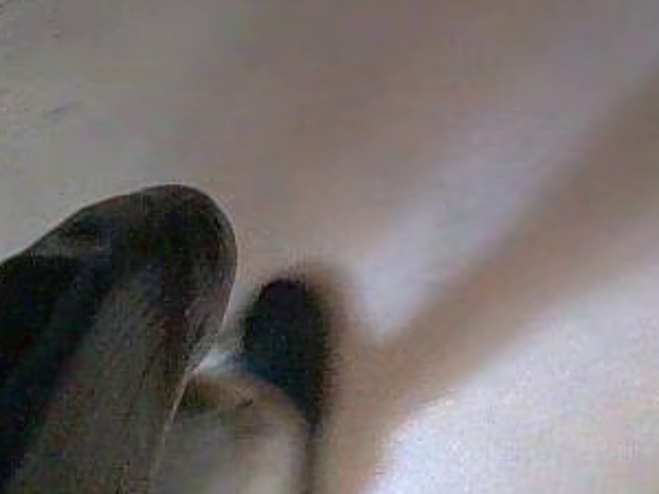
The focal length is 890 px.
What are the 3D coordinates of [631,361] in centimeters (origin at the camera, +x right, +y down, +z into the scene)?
(22.2, 8.5, 64.8)

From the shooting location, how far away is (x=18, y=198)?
68.9 centimetres

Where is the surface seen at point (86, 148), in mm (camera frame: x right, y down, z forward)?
(-177, -74, 679)

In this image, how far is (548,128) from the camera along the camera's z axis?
637 mm

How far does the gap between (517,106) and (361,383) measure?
234 millimetres

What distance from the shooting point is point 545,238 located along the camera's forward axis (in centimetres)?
64.6

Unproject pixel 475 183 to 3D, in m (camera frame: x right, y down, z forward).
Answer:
(0.107, -0.046, 0.649)

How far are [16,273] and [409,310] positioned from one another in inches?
23.37

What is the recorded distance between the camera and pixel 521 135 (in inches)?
25.19

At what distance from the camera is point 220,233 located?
10.8cm

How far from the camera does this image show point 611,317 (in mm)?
647

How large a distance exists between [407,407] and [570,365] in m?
0.124

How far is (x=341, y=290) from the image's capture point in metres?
0.672

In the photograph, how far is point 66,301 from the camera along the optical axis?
0.075m

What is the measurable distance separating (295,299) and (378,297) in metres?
0.061

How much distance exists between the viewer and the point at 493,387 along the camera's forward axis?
664 millimetres
